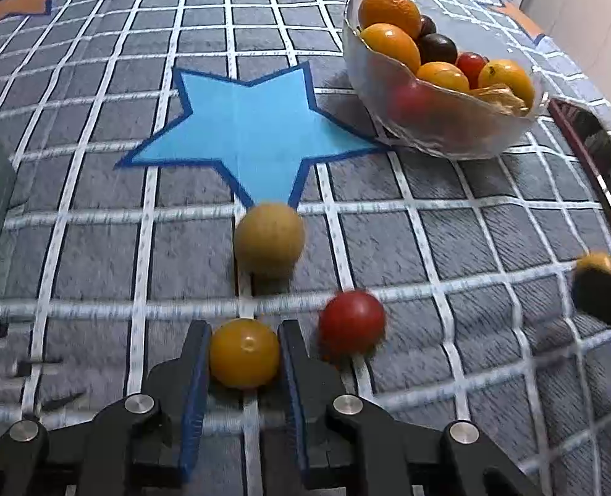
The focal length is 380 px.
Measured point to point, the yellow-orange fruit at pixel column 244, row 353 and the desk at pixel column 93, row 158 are 4.8 inches apart.
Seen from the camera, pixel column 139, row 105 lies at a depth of 7.2 inches.
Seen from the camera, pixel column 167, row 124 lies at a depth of 7.0 inches.
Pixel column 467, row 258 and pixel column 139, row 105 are 7.2 inches apart.
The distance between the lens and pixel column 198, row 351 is 3.9 inches.
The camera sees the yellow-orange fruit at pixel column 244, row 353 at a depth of 4.3 inches.
